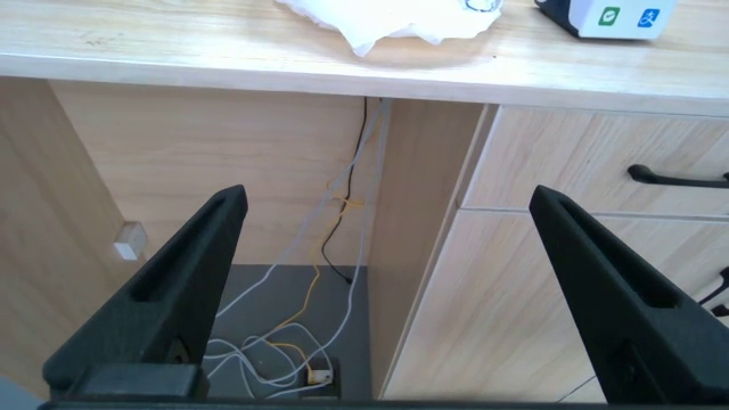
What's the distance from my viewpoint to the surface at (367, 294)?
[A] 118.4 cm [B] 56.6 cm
A
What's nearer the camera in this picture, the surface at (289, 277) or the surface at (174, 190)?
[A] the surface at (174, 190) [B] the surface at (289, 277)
A
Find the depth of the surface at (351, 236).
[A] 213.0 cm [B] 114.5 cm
B
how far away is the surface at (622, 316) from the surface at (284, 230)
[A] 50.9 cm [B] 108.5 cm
B
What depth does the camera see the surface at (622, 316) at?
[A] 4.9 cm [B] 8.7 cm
B
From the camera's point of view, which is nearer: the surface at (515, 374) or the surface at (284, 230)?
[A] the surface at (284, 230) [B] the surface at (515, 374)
B
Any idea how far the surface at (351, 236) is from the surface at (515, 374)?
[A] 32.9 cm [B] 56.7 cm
B
